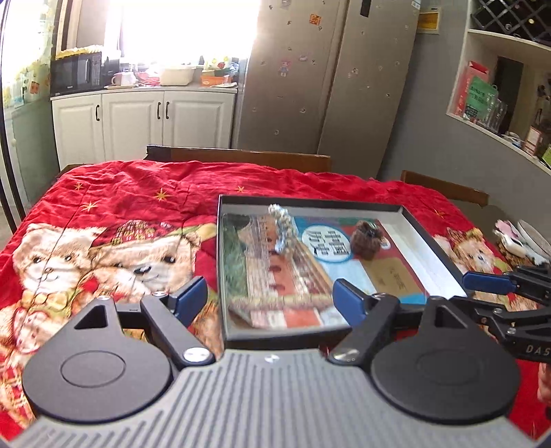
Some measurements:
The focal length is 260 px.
For this photo, is the surface at (69, 94) or the surface at (434, 35) closer to the camera?
The surface at (434, 35).
For this photo, is the surface at (184, 164) or the surface at (336, 109) closer to the camera?
The surface at (184, 164).
What's the z-distance of the surface at (272, 41) from the camera?
~1.010 m.
depth of the surface at (283, 70)
~1.105 m.
